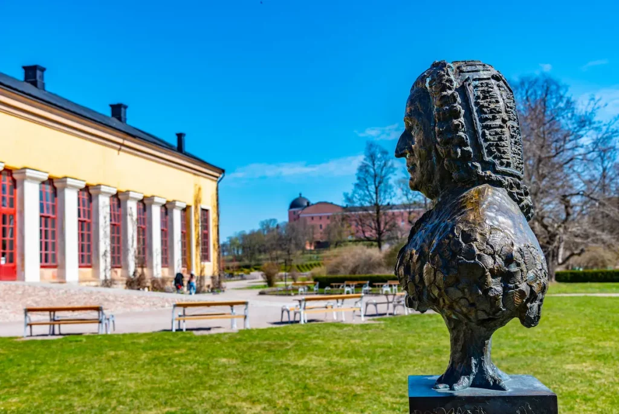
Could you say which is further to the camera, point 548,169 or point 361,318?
point 548,169

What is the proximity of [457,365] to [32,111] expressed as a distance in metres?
28.5

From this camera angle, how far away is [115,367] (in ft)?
30.7

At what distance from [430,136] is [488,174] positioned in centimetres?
41

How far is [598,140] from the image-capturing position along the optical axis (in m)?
32.8

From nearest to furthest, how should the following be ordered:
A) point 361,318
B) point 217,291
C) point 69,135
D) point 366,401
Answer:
point 366,401 → point 361,318 → point 69,135 → point 217,291

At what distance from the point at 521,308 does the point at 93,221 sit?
3229 centimetres

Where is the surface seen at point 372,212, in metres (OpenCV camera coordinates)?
(5.80, 0.53, 54.12)

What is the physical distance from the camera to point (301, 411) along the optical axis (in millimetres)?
6445

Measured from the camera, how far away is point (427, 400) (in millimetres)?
3078

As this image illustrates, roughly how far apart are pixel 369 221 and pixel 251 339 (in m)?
42.1

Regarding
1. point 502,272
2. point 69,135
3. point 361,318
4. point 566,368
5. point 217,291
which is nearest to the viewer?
point 502,272

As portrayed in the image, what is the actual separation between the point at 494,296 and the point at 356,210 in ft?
168

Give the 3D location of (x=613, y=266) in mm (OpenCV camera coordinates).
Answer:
(21328, 4181, 41375)

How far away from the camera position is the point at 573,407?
20.7ft

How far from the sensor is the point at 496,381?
3.20m

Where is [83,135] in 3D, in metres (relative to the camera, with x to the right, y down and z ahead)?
(-12.11, -3.83, 31.52)

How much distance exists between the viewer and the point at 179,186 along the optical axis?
41.8m

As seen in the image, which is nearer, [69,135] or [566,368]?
[566,368]

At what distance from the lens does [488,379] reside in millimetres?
3207

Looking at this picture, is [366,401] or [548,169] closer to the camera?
[366,401]

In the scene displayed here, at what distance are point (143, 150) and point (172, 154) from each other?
364 cm

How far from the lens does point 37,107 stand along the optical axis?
2797cm
